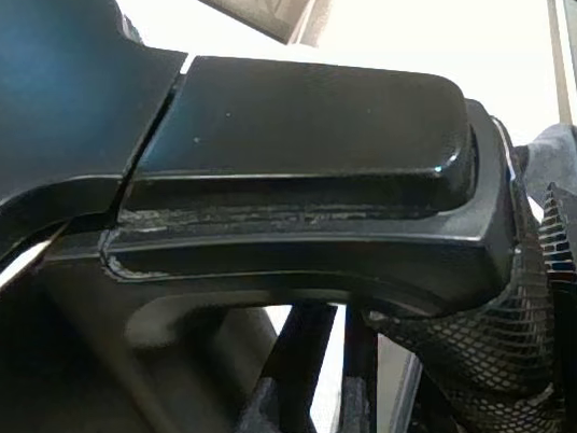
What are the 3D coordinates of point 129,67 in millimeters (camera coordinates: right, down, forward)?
(-20, -19, 95)

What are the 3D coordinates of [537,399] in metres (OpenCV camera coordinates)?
(0.035, 0.026, 0.091)

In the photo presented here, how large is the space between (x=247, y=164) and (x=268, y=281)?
14 mm

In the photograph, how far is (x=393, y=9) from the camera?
66.8 centimetres

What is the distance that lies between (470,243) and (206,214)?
0.099 feet

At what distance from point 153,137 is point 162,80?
0.010 m

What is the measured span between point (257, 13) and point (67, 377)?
71.19 inches

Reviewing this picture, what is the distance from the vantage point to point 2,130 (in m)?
0.089

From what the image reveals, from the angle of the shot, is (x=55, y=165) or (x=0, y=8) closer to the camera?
(x=55, y=165)

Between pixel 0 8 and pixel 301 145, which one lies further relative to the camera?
pixel 0 8

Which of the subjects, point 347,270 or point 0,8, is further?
point 0,8

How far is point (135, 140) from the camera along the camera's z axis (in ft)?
0.279

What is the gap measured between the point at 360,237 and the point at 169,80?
0.035m

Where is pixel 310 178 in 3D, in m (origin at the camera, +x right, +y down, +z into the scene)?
(0.003, -0.004, 0.077)

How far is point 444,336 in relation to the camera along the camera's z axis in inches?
3.29

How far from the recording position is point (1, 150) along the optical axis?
86 mm

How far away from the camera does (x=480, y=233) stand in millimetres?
74

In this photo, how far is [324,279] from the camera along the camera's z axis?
8.0 centimetres

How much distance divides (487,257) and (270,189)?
0.083 feet

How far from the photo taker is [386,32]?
2.088 feet

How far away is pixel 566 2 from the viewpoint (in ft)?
2.559
